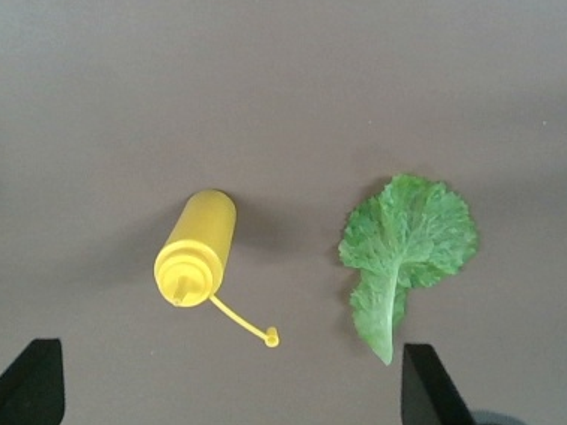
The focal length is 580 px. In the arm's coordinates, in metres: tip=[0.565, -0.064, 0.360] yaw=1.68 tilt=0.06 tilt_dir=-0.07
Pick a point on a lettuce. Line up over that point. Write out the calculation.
Lettuce: at (404, 256)
Spot straight below the gripper: (264, 141)
Gap right in the picture ≈ 0.125 m
Gap up in the picture ≈ -0.102 m
Picture right, in the arm's axes = (cos(yaw), sin(yaw)) = (cos(1.68), sin(1.68)) = (-0.109, 0.994)
Picture up, in the arm's axes = (-sin(yaw), cos(yaw)) = (-0.994, -0.109)
Move = gap right × picture right + gap up × picture up = 0.125 × (-0.109, 0.994) + (-0.102) × (-0.994, -0.109) = (0.088, 0.135) m
Target = tip + move = (0.565, -0.064) + (0.088, 0.135) = (0.653, 0.071) m
Length of the move = √(0.088² + 0.135²) = 0.161 m
Lined up before moving (within 0.02 m)? 0.161 ≥ 0.02, so no
